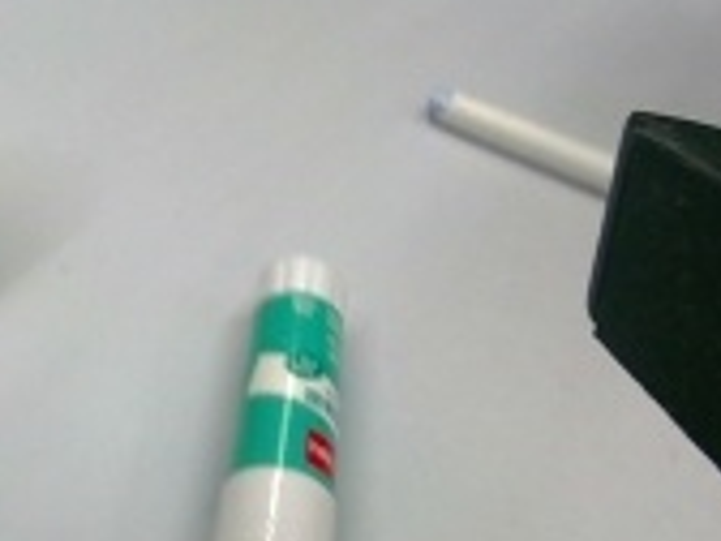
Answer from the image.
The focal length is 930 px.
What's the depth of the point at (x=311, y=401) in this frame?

22.5 cm

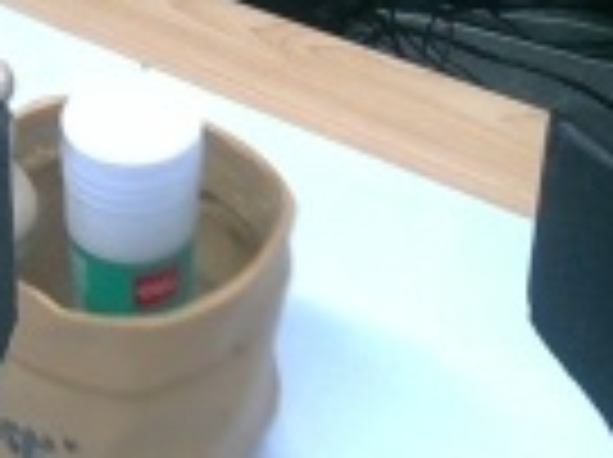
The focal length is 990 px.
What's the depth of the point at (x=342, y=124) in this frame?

40.1 cm

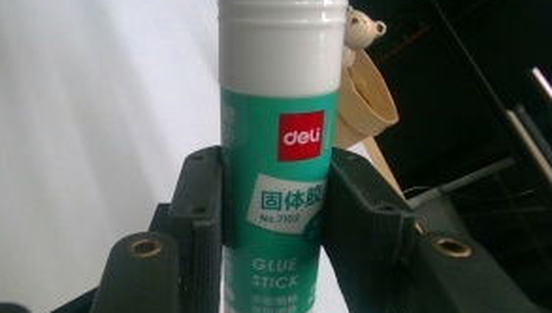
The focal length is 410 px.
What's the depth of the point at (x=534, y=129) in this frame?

132.8 cm

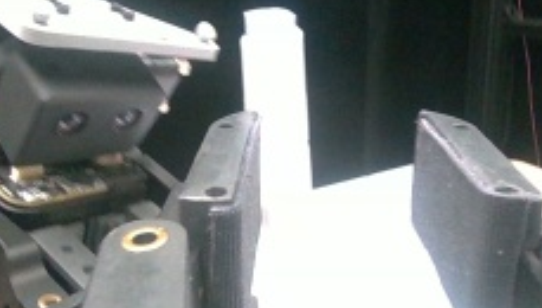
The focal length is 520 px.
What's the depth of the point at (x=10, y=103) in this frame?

14.9 cm

